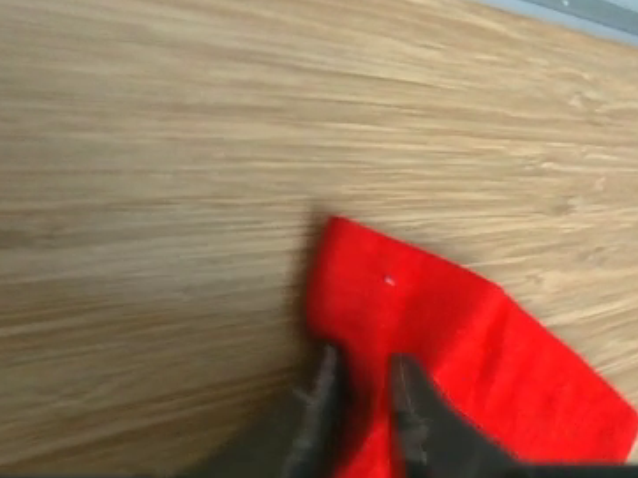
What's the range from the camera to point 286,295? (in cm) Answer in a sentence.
It's about 14.4 cm away.
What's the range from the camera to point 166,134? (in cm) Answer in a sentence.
It's about 12.5 cm away.
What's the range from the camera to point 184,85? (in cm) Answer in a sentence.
It's about 12.6 cm away.
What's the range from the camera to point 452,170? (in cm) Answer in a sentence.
It's about 17.2 cm away.
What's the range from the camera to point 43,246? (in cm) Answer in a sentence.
It's about 11.3 cm away.
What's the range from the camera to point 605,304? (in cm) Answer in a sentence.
It's about 22.7 cm away.
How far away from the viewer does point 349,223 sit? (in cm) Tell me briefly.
Approximately 14.8 cm.
